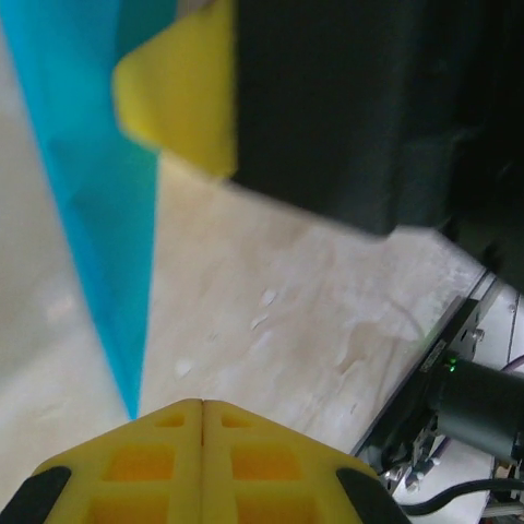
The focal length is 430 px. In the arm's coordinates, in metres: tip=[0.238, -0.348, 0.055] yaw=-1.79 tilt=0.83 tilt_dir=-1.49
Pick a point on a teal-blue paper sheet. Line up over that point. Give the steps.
Teal-blue paper sheet: pixel (67, 44)
Where the gripper would land: (102, 364)
Error right in the picture ≈ -0.006 m
Error up in the picture ≈ 0.082 m
Picture right, in the arm's axes = (cos(yaw), sin(yaw)) = (cos(-1.79), sin(-1.79)) = (-0.217, -0.976)
Picture up, in the arm's axes = (-sin(yaw), cos(yaw)) = (0.976, -0.217)
Move = error right · picture right + error up · picture up = -0.006 · (-0.217, -0.976) + 0.082 · (0.976, -0.217) = (0.081, -0.012) m
Target = tip + move = (0.238, -0.348) + (0.081, -0.012) = (0.319, -0.360) m
Length of the move = √(0.081² + (-0.012)²) = 0.082 m
Lined up already (within 0.02 m)? 0.082 ≥ 0.02, so no
